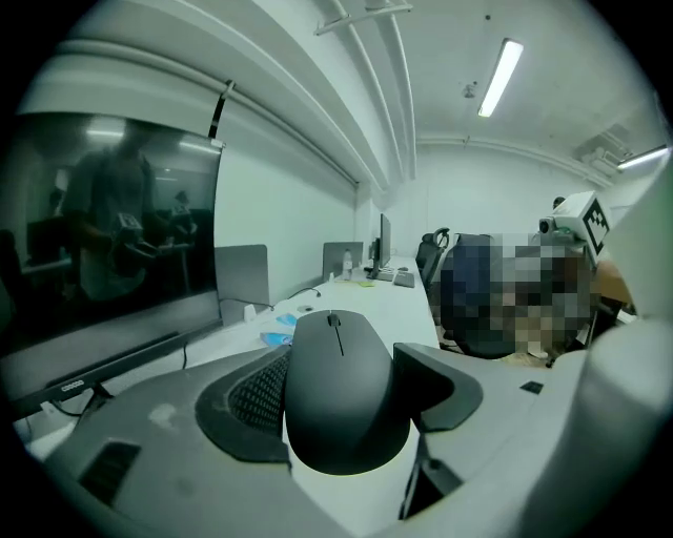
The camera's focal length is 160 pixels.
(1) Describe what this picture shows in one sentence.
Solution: A fisheye view shows a gripper with a dark computer mouse between its fingers above a long white desk, with monitors along the desk and a pixelated area on the right of the office.
(2) depth of the spot at pixel column 453, row 227
Solution: 90.3 in, roughly.
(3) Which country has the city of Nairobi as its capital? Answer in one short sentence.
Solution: Nairobi is the capital of Kenya.
(4) Which one's further back, the mouse near column 342, row 384 or the spot at pixel column 243, row 231?
Solution: Looks like the spot at pixel column 243, row 231.
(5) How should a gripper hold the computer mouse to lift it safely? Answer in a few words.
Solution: Gently by its two sides
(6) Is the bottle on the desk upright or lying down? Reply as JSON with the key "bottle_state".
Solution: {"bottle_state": "upright"}
